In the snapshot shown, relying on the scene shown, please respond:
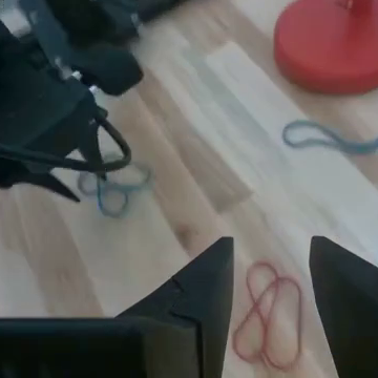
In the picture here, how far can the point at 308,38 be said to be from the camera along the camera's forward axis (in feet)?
1.137

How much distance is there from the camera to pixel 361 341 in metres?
0.066

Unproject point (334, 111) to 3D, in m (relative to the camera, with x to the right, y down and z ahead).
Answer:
(0.149, -0.079, 0.331)

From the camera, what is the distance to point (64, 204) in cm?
37.7

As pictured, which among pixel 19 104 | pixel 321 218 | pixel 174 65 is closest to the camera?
pixel 19 104

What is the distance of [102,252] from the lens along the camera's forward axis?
1.113ft

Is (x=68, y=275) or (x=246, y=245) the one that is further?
(x=68, y=275)

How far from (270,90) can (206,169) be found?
0.115 m

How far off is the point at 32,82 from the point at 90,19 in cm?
24.8

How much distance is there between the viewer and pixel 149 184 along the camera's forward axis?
14.07 inches

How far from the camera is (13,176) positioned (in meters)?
0.274

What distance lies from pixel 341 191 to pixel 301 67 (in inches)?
5.39

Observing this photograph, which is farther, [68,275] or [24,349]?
[68,275]

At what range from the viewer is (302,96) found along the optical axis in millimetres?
350

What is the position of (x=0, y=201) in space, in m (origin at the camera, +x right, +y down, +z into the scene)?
(-0.201, 0.014, 0.402)

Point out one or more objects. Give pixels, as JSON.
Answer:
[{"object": "red band", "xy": [269, 313]}]

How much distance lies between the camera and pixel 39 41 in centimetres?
47.8

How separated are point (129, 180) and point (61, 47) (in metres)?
0.211
